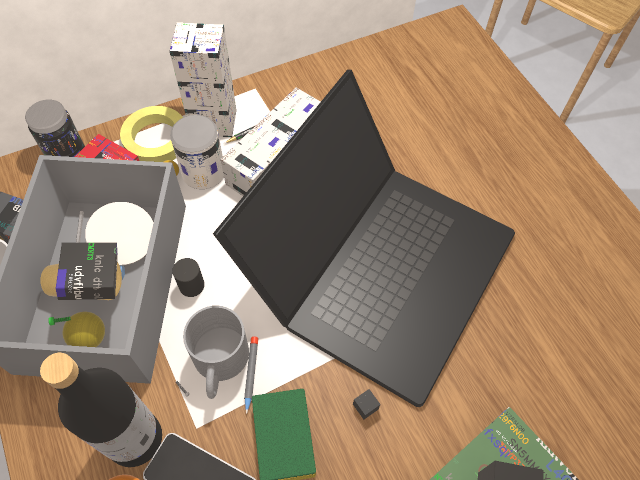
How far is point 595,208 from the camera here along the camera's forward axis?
3.434ft

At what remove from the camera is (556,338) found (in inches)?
36.64

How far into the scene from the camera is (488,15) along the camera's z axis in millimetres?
2624

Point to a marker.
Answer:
(251,372)

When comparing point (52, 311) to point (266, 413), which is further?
point (52, 311)

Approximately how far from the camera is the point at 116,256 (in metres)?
0.869

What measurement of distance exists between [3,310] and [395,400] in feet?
1.809

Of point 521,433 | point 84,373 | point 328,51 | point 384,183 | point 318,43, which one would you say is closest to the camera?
point 84,373

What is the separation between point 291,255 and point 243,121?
0.342 m

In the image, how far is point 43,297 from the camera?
3.105 feet

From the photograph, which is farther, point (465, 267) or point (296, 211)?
point (465, 267)

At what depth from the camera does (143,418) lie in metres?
0.754

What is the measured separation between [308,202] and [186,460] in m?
0.391

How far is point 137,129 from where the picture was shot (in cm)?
110.5

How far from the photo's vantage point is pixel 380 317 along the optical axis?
3.045 feet

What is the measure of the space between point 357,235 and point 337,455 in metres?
0.339

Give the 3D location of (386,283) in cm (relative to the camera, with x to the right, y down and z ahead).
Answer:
(10.2, 6.7, 95.6)

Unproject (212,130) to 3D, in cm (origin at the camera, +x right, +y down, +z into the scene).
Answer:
(-16.8, -17.1, 97.5)
